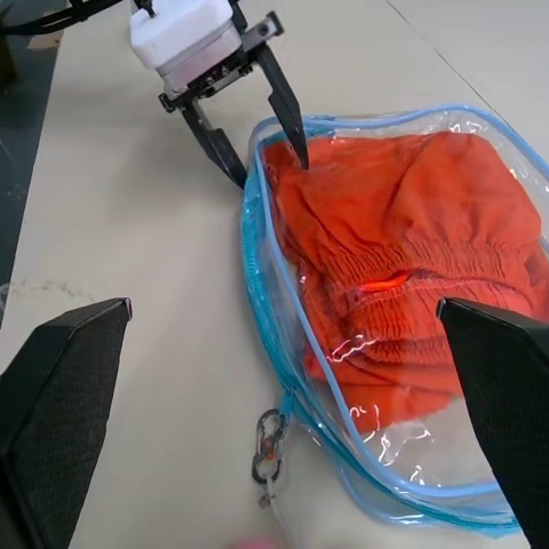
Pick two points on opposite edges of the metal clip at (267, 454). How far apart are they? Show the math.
Actual size ≈ 3.4 cm
Endpoints: (264, 484), (274, 408)
Size in pixels = √((274 - 264)² + (484 - 408)²) = 77 px
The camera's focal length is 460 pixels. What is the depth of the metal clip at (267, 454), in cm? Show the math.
Distance from the camera = focal length × actual size / size in pixels = 460 × 3.4 / 77 = 20.3 cm
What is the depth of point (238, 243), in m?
0.290
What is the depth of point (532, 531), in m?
0.069
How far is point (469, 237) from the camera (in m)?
0.259
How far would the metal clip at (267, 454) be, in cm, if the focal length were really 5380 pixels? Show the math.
Distance from the camera = focal length × actual size / size in pixels = 5380 × 3.4 / 77 = 237.6 cm
